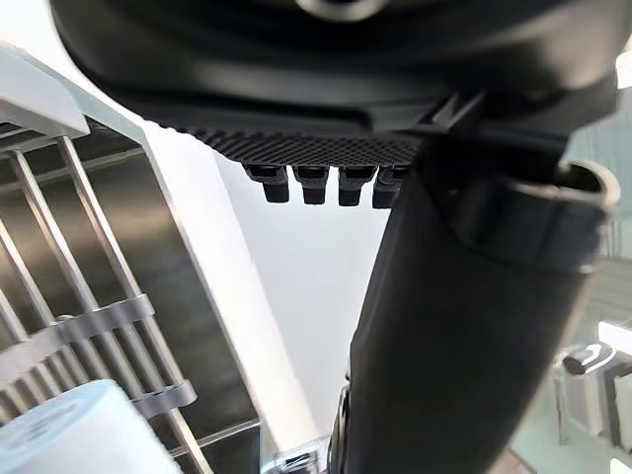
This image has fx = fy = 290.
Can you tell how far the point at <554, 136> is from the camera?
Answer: Roughly 4.7 centimeters from the viewpoint.
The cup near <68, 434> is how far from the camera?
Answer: About 10.7 centimeters.
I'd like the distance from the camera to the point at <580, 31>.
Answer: About 3.7 centimeters.
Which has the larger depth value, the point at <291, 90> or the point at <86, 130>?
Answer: The point at <86, 130> is more distant.
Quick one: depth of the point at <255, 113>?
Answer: The camera is 4.9 centimeters from the point at <255, 113>.
